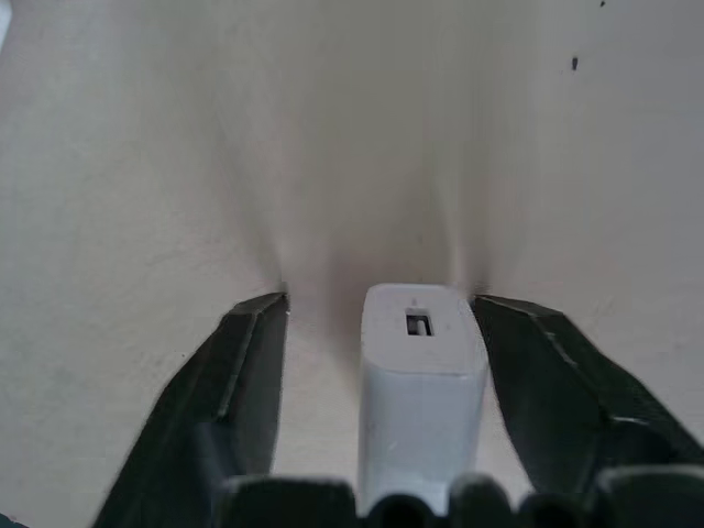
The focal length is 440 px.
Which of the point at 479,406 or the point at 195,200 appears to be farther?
the point at 195,200

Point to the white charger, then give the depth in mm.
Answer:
(424,381), 76 mm

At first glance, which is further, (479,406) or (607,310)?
(607,310)

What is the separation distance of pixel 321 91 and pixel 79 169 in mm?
61

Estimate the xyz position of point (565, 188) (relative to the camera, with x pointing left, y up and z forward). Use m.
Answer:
(-0.049, 0.016, 0.097)

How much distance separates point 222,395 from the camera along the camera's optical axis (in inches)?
2.44

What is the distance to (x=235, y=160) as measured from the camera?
3.90 inches

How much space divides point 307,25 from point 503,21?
1.55 inches

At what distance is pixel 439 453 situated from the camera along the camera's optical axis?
80mm

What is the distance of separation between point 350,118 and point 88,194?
2.59 inches

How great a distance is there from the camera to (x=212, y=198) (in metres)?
0.10

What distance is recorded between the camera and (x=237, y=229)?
0.345 ft

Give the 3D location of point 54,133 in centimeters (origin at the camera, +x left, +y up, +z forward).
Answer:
(6.8, 3.0, 10.0)

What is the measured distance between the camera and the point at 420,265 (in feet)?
0.35

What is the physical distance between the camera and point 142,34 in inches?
3.60

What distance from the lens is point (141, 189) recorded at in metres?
0.10
